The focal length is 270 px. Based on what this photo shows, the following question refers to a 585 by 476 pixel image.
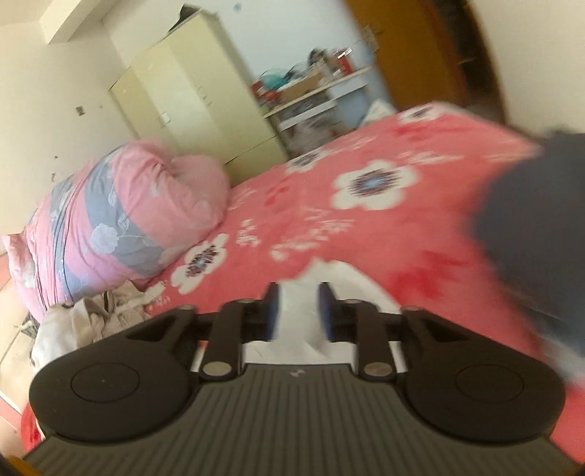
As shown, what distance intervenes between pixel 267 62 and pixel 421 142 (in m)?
1.90

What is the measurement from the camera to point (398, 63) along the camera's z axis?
5.760ft

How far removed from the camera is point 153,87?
1811 mm

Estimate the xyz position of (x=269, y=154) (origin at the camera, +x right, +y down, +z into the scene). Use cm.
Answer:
(-22.0, -53.4, 209.8)

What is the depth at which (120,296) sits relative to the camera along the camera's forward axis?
0.70m

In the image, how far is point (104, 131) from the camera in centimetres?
163.6

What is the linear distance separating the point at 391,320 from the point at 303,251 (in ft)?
1.60

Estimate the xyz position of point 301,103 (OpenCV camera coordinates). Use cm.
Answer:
(3.3, -90.0, 191.7)

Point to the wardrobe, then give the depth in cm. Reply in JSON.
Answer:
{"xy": [197, 95], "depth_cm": 187.4}

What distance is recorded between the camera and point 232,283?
2.001ft

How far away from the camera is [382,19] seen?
160.4 centimetres

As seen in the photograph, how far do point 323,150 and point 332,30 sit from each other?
161.1 cm

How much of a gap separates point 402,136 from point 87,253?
1123 mm

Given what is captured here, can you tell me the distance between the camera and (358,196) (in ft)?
2.11

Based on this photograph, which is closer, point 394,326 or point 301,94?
point 394,326

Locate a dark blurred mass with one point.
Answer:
(534, 227)

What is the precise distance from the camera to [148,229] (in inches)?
30.97

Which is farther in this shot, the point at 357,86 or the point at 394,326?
the point at 357,86

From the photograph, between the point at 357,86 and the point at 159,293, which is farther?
the point at 357,86
